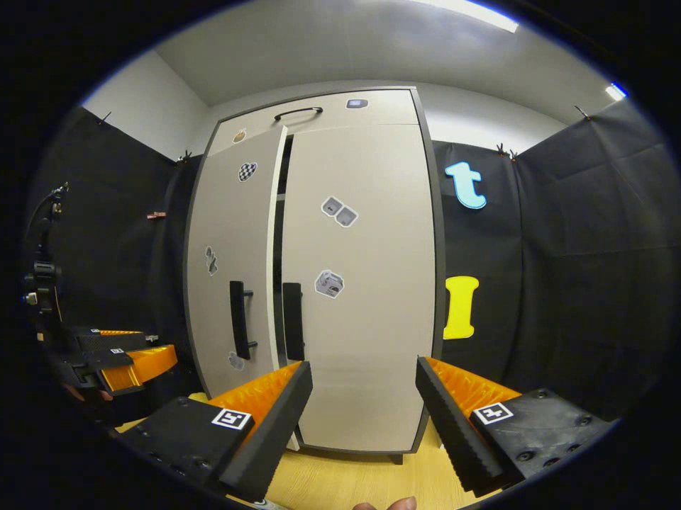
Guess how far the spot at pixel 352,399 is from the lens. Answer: 31 centimeters.
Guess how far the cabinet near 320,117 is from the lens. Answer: 41 centimeters.
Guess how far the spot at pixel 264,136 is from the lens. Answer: 30 centimeters.
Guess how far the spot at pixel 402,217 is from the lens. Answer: 33 centimeters.
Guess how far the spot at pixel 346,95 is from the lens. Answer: 41 centimeters.
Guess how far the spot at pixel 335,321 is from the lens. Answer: 33 centimeters.
